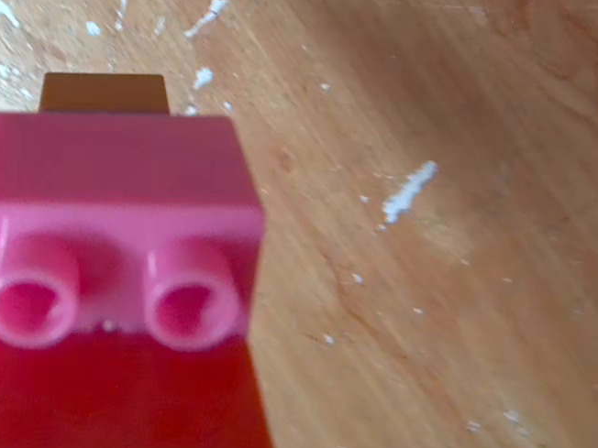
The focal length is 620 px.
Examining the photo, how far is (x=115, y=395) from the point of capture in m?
0.069

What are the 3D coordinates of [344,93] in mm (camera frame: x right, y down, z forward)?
(17, -50, 261)

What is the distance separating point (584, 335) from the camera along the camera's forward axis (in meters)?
0.292

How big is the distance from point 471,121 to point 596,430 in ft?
0.394

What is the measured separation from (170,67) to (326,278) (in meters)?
0.105

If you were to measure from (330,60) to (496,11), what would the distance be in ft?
0.202

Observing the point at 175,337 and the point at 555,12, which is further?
the point at 555,12

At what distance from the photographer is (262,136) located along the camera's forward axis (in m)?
0.264

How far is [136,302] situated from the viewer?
72 millimetres

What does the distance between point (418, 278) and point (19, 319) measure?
0.754 feet

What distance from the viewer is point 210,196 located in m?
0.071

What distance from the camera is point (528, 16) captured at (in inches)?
10.13

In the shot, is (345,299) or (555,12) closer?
(555,12)

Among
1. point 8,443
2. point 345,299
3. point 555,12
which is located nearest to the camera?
point 8,443

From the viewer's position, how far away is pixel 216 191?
72 mm

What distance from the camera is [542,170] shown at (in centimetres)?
27.4

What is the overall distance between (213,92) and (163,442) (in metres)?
0.204

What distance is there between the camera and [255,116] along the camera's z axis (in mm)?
262

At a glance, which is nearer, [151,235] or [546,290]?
[151,235]

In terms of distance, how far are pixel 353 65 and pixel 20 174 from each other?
20.6cm

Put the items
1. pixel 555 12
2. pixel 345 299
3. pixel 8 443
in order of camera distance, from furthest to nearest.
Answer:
1. pixel 345 299
2. pixel 555 12
3. pixel 8 443

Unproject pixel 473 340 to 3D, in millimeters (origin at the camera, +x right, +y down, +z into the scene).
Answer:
(63, 39, 291)

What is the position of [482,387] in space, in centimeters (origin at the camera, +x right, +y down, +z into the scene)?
(6.6, 5.6, 29.7)
